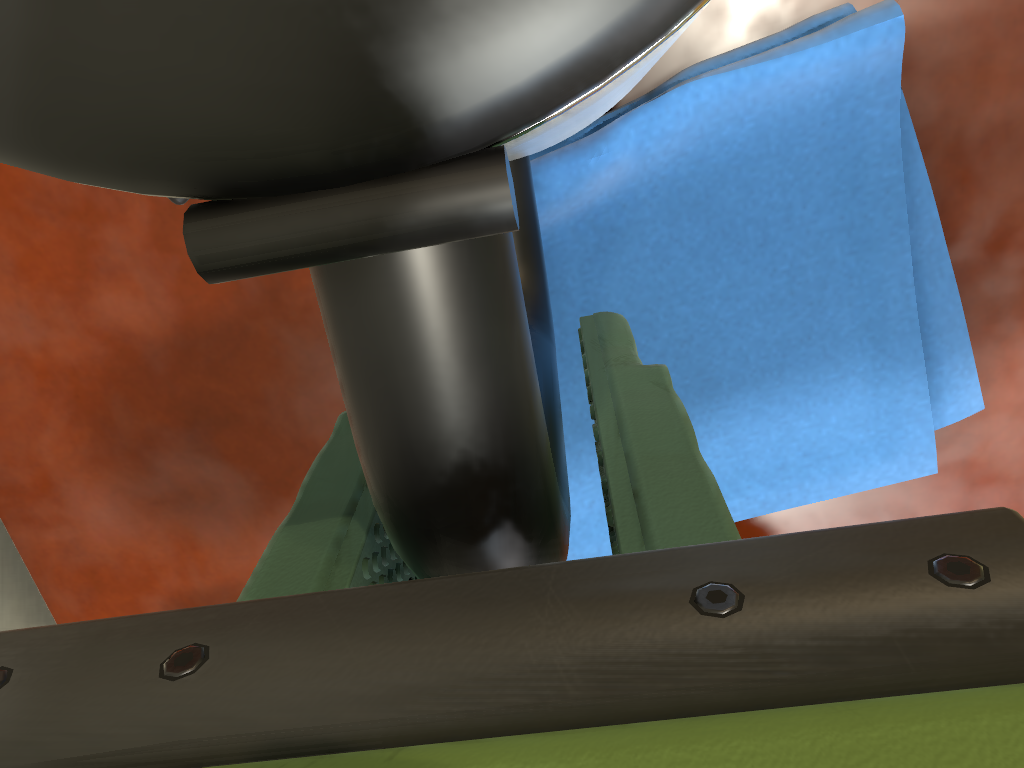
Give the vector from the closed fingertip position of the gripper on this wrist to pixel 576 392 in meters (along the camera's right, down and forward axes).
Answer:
(0.022, 0.006, 0.081)

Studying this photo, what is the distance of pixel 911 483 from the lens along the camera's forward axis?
0.301 meters

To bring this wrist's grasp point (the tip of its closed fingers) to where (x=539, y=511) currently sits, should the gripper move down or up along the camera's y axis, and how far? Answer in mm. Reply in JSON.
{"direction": "down", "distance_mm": 19}

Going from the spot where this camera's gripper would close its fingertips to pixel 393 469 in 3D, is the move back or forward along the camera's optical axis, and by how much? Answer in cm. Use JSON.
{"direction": "back", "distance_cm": 10.0}

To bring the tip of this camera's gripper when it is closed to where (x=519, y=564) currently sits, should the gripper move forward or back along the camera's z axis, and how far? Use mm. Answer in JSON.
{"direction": "back", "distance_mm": 91}

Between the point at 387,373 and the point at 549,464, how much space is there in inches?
1.01

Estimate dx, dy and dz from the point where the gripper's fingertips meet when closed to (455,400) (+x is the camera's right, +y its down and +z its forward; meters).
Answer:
(-0.007, 0.005, -0.104)

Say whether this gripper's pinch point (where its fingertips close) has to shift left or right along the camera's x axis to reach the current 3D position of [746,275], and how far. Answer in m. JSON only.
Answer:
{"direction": "right", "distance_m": 0.077}

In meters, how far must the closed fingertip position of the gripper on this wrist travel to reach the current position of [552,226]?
0.076

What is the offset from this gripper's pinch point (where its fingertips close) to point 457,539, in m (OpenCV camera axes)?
(-0.007, 0.021, -0.097)

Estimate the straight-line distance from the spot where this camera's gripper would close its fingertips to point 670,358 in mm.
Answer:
93

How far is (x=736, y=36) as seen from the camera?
238 millimetres

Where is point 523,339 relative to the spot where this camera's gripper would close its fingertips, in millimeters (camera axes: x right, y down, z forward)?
(1, -2, -98)

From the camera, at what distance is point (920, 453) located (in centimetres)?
27.0

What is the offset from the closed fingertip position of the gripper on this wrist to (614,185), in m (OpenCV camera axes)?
(0.031, -0.059, 0.049)

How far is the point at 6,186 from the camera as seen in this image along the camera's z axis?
263mm

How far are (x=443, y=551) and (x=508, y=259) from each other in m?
0.036

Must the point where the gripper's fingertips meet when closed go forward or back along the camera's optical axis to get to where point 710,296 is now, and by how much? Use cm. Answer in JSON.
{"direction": "forward", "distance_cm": 6.6}

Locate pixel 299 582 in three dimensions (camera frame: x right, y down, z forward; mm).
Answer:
(-28, 26, 98)

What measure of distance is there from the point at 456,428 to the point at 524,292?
135 mm
